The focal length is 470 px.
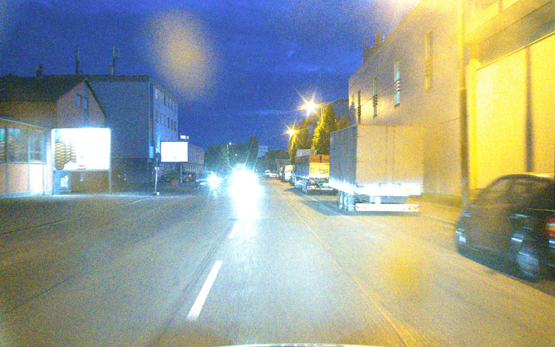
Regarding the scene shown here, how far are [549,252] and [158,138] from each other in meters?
62.6

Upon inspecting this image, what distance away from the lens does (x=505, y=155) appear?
62.8ft

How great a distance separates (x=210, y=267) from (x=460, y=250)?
5.15 metres

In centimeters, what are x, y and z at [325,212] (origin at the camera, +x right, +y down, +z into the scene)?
(167, 155, 1803)

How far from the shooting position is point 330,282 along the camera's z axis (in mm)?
6458

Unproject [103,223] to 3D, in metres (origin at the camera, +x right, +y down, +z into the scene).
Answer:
(-6.08, 1.70, 15.95)

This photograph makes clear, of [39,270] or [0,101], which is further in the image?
[0,101]

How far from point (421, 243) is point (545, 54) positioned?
1027 centimetres

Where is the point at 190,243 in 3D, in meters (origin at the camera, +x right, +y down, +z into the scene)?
(-1.98, 1.49, 10.12)

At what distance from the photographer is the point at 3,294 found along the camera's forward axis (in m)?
6.04

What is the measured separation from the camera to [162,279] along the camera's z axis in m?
6.65

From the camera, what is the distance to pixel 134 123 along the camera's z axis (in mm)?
59777

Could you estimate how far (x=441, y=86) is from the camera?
25775 mm

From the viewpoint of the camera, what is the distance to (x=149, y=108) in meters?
60.0

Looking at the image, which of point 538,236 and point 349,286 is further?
point 538,236

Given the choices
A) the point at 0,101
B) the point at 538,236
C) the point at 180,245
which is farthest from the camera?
the point at 0,101

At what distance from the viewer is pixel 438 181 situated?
26448mm

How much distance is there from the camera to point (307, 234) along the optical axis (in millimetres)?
11404

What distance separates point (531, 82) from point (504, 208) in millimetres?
11461

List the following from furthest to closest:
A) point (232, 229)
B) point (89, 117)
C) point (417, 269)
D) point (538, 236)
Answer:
point (89, 117) > point (232, 229) > point (417, 269) > point (538, 236)

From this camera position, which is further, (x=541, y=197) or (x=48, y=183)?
(x=48, y=183)

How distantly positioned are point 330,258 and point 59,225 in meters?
11.3

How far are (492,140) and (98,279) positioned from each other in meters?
18.1
